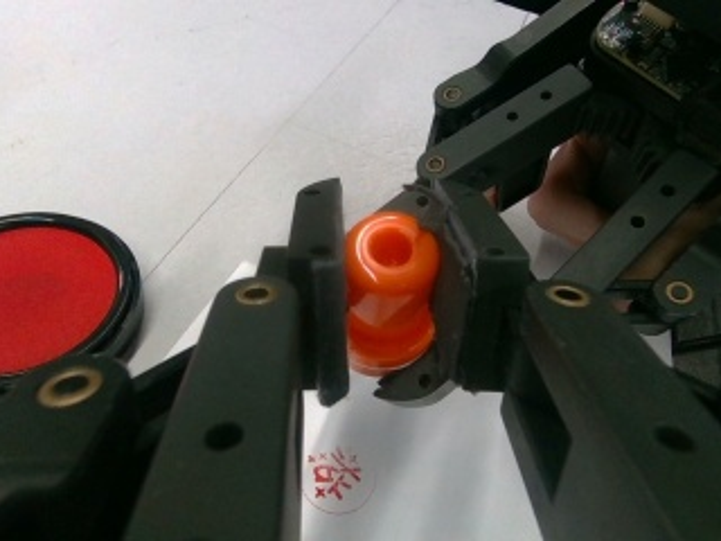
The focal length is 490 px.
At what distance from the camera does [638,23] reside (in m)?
0.121

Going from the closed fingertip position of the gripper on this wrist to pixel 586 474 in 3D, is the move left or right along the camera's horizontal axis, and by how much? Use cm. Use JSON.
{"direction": "right", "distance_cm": 2.3}

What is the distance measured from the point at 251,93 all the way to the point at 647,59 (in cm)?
19.3

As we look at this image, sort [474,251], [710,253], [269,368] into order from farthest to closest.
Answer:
[710,253] → [474,251] → [269,368]

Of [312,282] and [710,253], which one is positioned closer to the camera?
[312,282]

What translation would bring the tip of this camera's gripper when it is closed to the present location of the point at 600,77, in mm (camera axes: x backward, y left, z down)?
(-20, -60, -46)

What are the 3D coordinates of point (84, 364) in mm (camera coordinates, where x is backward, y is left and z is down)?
(-60, 35, 12)

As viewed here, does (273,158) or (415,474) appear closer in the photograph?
(415,474)

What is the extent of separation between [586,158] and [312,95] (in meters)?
0.155

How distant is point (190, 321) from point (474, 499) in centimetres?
10.9

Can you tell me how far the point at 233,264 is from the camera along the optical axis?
0.187 meters

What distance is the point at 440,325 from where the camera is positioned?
9.6 cm

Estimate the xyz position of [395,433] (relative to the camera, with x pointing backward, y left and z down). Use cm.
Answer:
(-15.8, -1.1, 5.3)

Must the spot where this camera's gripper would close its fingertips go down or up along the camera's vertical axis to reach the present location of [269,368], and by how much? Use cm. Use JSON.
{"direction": "down", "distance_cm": 1.6}

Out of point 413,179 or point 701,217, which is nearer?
point 701,217

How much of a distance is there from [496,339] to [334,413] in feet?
0.288

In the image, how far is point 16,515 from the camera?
3.8cm

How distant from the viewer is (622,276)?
0.370ft

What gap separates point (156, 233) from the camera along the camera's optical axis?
0.618ft

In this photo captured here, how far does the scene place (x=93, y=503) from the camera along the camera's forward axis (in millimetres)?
50

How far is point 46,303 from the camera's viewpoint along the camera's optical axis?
14.9cm

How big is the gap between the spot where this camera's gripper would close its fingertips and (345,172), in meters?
0.133

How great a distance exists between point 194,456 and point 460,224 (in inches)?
2.38

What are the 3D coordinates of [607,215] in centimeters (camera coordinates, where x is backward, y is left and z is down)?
(-16.2, -8.1, -1.8)

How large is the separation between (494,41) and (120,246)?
29.8cm

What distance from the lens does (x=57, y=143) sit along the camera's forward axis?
20.8 cm

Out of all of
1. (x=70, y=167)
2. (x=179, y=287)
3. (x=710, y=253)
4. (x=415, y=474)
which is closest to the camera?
(x=710, y=253)
